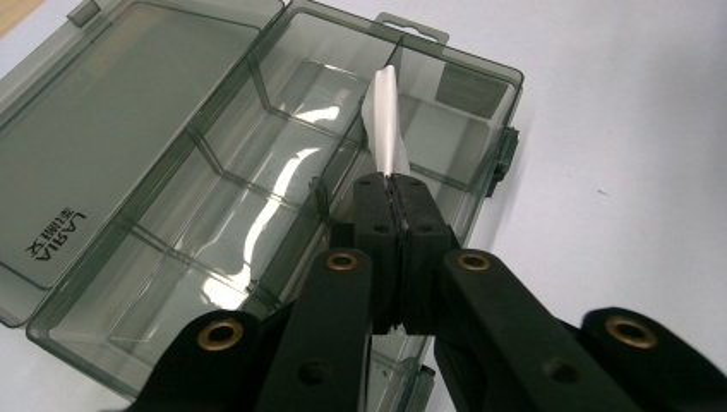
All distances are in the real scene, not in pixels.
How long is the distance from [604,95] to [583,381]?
0.24 metres

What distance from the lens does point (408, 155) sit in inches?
8.22

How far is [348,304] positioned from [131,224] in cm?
13.7

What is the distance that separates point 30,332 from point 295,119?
0.495ft

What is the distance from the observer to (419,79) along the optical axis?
0.701 feet

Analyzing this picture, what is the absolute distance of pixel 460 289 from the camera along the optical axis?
68 mm

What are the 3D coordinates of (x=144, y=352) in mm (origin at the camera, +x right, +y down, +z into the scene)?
(-97, 65, 164)

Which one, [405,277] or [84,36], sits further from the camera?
[84,36]

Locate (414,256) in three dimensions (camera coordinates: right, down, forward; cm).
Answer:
(1.1, 1.1, 8.4)

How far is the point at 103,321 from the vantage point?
0.17 metres

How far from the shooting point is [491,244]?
0.19 m

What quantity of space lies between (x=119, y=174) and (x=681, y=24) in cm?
37.6

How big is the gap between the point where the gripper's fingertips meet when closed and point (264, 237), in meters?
0.10

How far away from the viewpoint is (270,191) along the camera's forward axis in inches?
7.78

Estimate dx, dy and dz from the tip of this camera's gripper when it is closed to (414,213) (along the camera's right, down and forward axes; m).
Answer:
(0.003, 0.000, -0.016)

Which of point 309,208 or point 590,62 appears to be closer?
point 309,208

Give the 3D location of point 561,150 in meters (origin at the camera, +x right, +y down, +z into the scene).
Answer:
(0.114, -0.032, 0.214)

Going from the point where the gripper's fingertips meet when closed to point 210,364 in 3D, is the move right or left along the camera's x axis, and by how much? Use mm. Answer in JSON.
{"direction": "left", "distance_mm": 32}

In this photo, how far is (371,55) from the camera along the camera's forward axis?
0.21 metres

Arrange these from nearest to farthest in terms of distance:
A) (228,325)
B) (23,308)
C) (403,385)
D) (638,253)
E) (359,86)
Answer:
1. (228,325)
2. (403,385)
3. (23,308)
4. (638,253)
5. (359,86)

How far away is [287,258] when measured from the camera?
17.6 centimetres

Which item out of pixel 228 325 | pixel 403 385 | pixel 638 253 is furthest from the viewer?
pixel 638 253

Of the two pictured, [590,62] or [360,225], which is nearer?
[360,225]

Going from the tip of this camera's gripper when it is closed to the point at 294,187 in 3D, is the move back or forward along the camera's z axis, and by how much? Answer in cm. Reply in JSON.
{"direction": "forward", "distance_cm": 8.7}

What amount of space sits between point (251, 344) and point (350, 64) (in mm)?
200

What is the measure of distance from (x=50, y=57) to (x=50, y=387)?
0.633 ft

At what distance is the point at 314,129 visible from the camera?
215 mm
